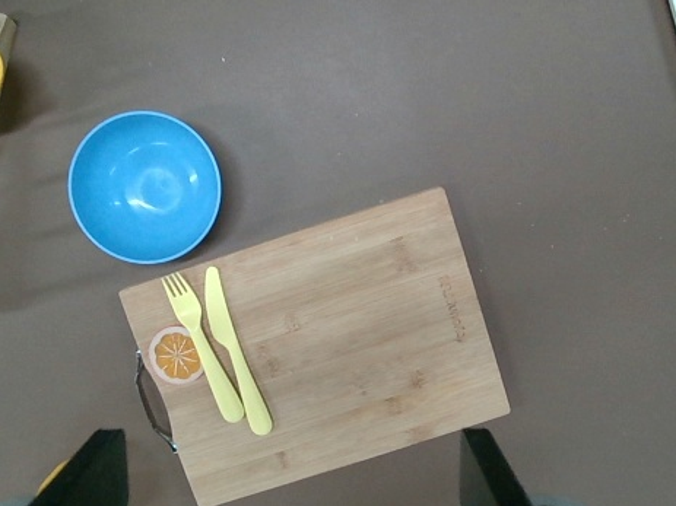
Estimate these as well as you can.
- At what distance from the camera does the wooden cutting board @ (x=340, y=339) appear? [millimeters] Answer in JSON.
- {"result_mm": 553}
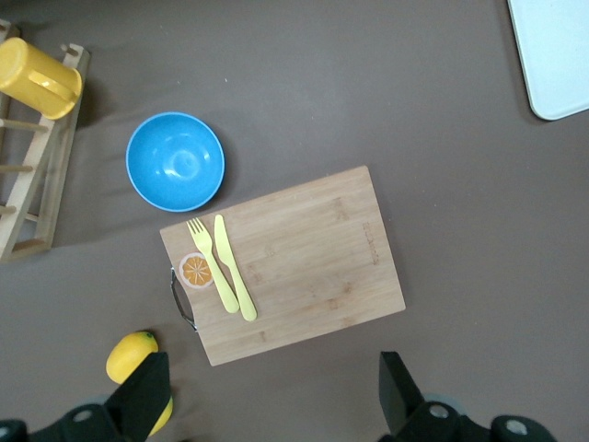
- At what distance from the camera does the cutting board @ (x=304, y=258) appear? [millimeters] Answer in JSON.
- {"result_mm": 548}
